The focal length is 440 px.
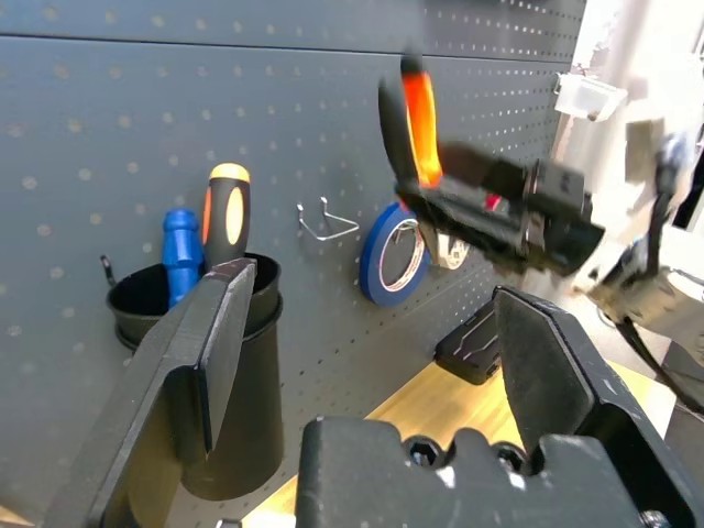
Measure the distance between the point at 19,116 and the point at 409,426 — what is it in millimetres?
492

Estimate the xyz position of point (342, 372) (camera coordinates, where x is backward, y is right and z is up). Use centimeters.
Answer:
(-43.9, -0.6, -10.7)

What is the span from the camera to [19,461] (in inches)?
9.49

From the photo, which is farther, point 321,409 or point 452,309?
point 452,309

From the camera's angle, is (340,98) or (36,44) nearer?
(36,44)

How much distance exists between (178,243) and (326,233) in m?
0.147

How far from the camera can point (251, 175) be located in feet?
0.993

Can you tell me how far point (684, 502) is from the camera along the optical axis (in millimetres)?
63

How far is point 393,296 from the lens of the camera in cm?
45.8

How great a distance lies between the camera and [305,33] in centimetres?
30.6

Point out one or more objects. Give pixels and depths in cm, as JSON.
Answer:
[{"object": "bare hook", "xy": [330, 234], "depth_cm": 37.5}]

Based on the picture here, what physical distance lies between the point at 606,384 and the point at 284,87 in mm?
283

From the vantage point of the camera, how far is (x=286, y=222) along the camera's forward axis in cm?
33.6

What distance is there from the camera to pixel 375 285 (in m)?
0.426

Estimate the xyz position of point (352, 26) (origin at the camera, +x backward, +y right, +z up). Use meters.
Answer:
(-0.336, 0.003, 0.188)

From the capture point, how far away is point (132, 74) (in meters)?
0.233

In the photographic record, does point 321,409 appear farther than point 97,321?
Yes

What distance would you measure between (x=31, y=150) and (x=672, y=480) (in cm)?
26.5
